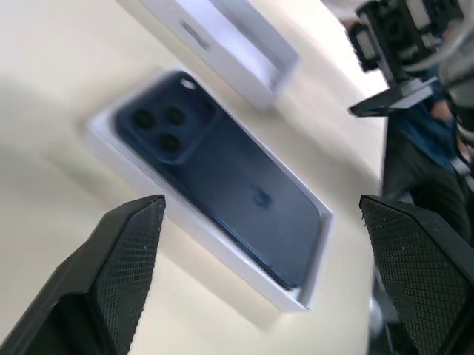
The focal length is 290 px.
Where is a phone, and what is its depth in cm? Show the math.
Location: (175, 126)
Edge pixels: (142, 94), (313, 255)
Apparent size = sqrt((313 - 142)**2 + (255 - 94)**2) = 235 px
Actual size ~ 15.4 cm
Depth = focal length * actual size / apparent size = 290 * 15.4 / 235 = 19.0 cm
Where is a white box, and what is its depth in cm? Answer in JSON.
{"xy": [104, 142], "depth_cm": 15.3}
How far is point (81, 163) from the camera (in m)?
0.16
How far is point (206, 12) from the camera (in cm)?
28.5
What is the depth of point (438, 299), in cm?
6.4
